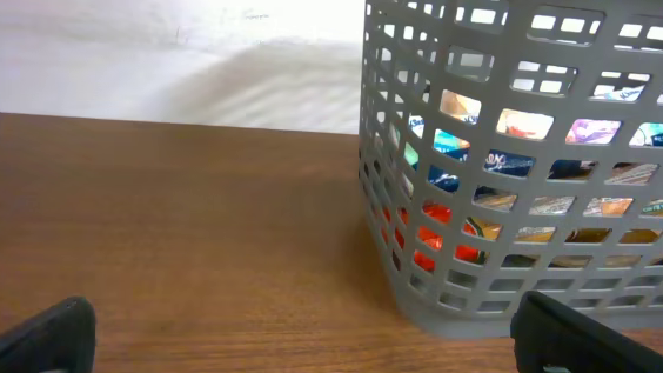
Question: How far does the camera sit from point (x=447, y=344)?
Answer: 11.7 in.

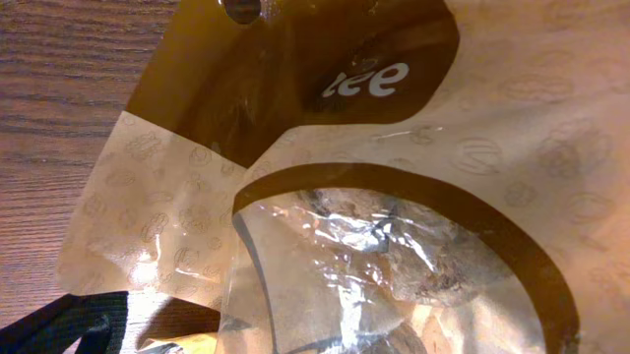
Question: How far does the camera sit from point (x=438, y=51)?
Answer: 2.4 in.

